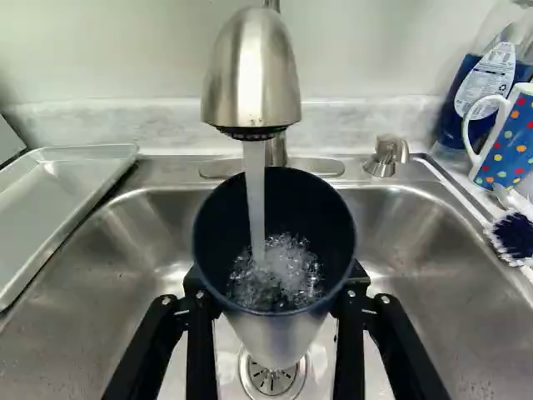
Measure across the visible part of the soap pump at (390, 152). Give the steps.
Physical size ≈ 7.2 cm
Opposite edges: (378, 177), (398, 137)
Size in pixels = √((398 - 378)² + (177 - 137)²) = 45 px
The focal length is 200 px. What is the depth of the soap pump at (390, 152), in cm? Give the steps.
Depth = focal length · physical size / size in pixels = 200 · 7.2 / 45 = 32.0 cm
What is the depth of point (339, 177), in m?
0.346
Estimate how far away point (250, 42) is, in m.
0.091
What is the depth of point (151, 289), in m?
0.381
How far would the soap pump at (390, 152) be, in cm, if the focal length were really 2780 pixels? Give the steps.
Depth = focal length · physical size / size in pixels = 2780 · 7.2 / 45 = 444.8 cm
